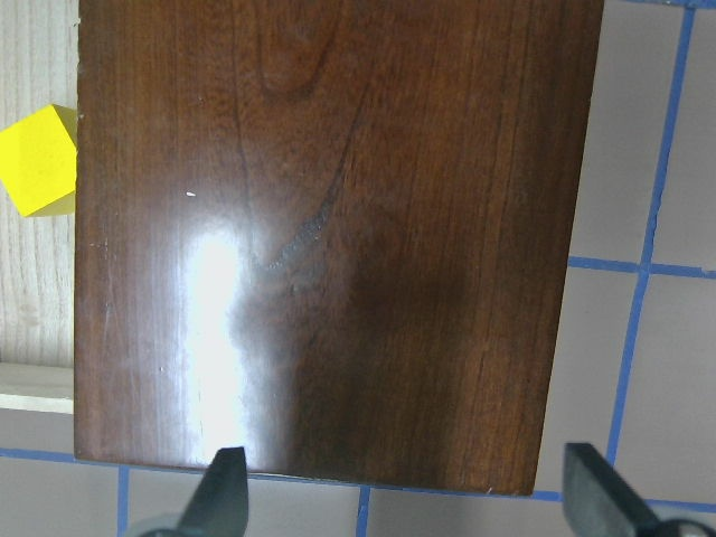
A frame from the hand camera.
Q1. the 3d offset from hand to the yellow block in hand frame
Use cm. A rough figure will do.
A1. 20 to the left, 11 up, 15 forward

